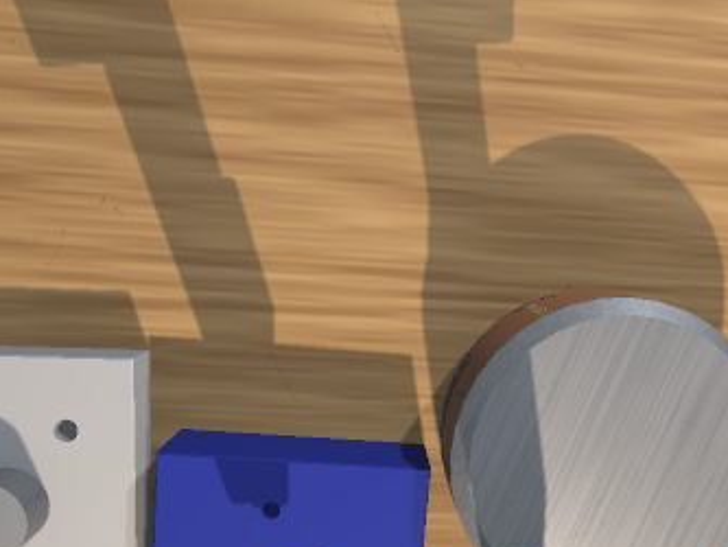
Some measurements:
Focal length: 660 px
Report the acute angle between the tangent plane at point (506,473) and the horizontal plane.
about 0°
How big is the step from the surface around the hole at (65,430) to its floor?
about 0.4 cm
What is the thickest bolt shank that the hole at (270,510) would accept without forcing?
about 0.5 cm
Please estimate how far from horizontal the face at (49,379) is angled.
about 0°
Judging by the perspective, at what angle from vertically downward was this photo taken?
about 3°
